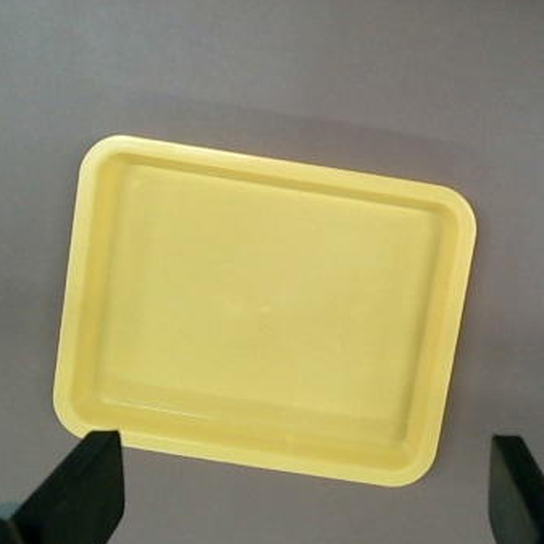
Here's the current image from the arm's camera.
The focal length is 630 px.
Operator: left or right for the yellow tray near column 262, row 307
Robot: left
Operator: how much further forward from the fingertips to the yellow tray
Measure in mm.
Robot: 385 millimeters
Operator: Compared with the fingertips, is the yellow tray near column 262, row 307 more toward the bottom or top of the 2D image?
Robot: top
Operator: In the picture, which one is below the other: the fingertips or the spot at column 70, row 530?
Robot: the spot at column 70, row 530
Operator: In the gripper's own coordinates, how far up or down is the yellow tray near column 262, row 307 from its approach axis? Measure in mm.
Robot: down: 62 millimeters
